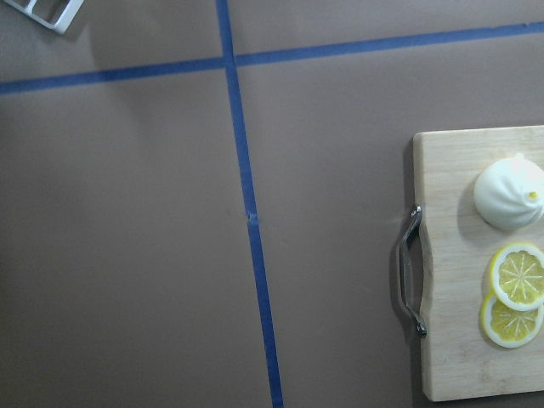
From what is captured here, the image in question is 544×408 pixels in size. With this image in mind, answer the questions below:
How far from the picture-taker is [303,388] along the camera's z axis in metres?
0.355

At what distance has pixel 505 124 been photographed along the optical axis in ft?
1.159

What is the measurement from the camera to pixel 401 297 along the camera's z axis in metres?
0.356

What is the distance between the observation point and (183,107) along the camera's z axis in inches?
13.11

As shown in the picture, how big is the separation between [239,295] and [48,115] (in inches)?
8.65

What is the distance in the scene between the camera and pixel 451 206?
34.1 cm

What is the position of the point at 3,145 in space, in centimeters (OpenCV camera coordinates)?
(-22.1, -5.0, 32.4)

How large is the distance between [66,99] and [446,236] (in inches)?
13.42

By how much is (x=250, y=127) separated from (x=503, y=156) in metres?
0.220

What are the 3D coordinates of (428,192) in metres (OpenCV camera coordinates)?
(0.134, -0.012, 0.339)

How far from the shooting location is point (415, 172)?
34.7 centimetres

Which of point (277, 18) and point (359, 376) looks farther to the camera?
point (359, 376)

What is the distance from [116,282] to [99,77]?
172mm

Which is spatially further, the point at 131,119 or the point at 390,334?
the point at 390,334

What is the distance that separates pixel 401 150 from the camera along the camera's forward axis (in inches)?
13.72

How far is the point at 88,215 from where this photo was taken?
33.3cm

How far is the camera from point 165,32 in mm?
328

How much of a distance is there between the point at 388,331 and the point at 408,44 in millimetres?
255

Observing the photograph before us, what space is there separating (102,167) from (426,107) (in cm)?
28.3

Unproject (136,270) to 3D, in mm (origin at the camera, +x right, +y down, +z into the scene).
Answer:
(-116, 55, 338)
